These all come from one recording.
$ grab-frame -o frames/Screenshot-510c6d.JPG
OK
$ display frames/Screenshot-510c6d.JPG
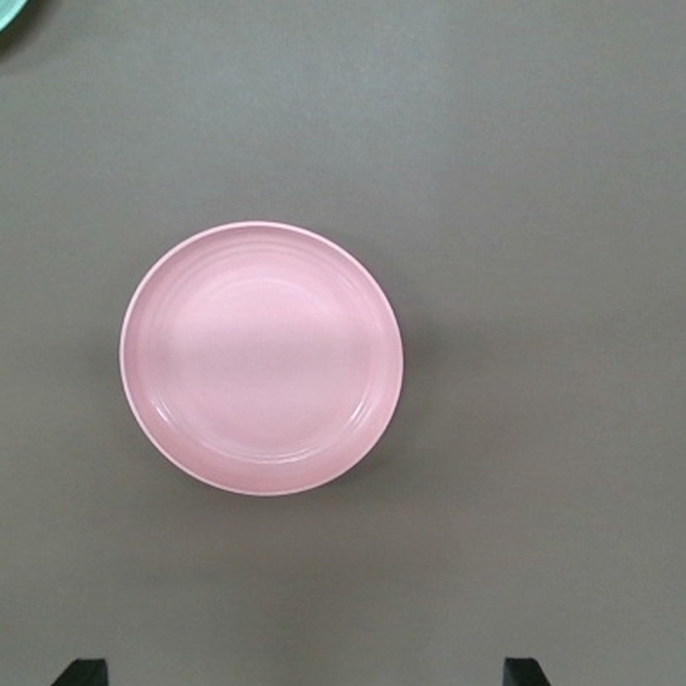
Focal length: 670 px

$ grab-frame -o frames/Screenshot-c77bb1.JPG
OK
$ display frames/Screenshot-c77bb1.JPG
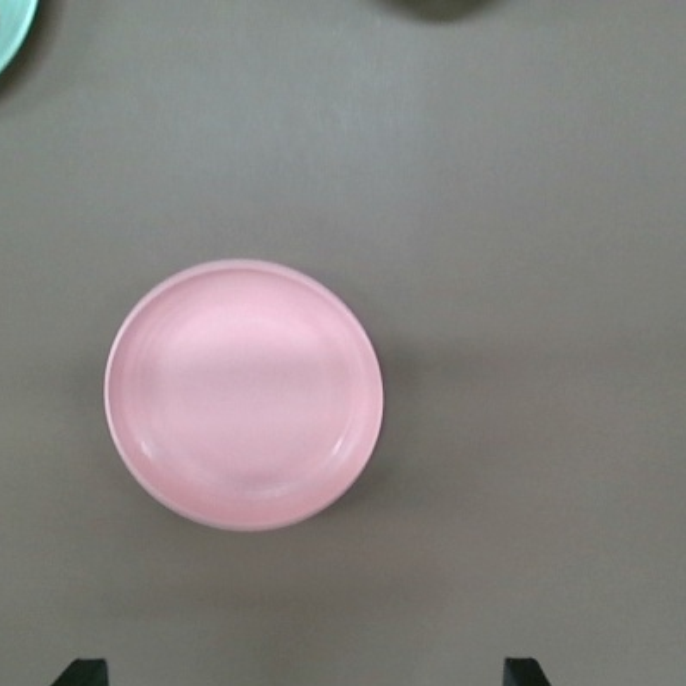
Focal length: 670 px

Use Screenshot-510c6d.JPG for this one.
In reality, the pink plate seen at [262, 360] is 0.198 metres wide.
